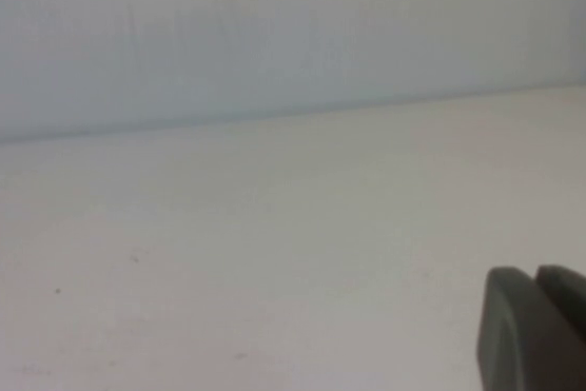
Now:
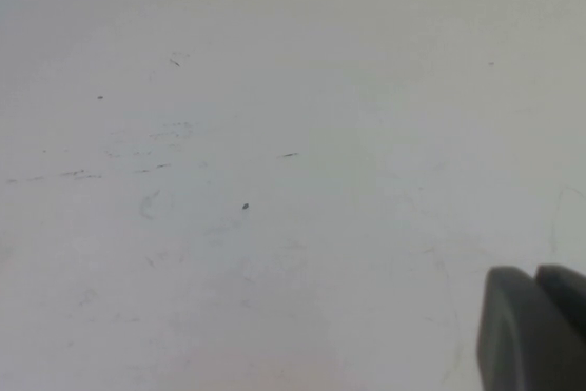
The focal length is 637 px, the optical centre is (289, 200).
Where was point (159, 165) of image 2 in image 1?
[107, 369]
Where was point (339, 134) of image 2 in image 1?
[285, 340]
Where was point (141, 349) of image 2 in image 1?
out of view
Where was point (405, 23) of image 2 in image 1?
[347, 233]
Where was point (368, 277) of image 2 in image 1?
out of view
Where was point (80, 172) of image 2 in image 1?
[26, 374]
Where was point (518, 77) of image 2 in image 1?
[448, 290]
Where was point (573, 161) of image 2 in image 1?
hidden
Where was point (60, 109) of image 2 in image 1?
[13, 306]
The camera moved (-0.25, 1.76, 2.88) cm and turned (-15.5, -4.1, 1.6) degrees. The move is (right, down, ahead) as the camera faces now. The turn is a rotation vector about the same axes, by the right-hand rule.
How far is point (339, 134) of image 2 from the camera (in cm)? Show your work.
Same point in image 1: (285, 340)
Lens distortion: small
With the camera's turn undone = (285, 340) rotated by (15.5, 4.1, -1.6) degrees = (332, 165)
Shift in y = 165 - 134 = 31 px
Pixels from centre = 165 - 200 = -35 px
Depth = (focal length * move down - pixels from centre * move ahead) / shift = (637 * 1.76 - (-35) * 2.88) / 31 = (1121.12 - (-100.8)) / 31 = 1221.92 / 31 = 39.4 cm
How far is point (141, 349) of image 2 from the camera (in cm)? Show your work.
Same point in image 1: out of view, so can't triangulate
Estimated depth: about 30.9 cm
